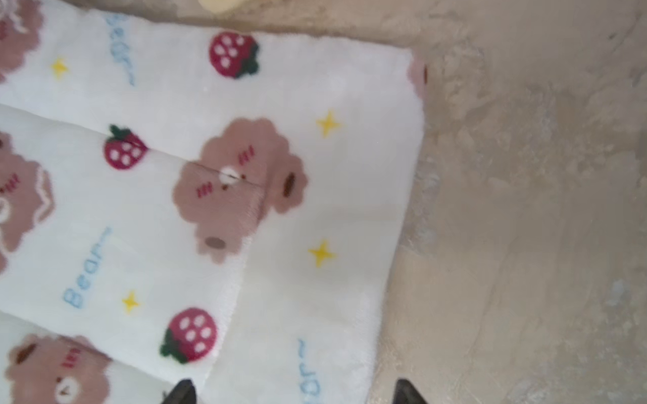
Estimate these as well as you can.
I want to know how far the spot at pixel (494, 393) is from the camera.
20 centimeters
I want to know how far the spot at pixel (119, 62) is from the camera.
21 centimeters
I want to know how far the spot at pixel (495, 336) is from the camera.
21 centimeters
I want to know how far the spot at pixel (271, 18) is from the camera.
23 centimeters
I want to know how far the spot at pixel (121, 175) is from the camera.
20 centimeters
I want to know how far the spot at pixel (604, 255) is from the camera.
21 centimeters
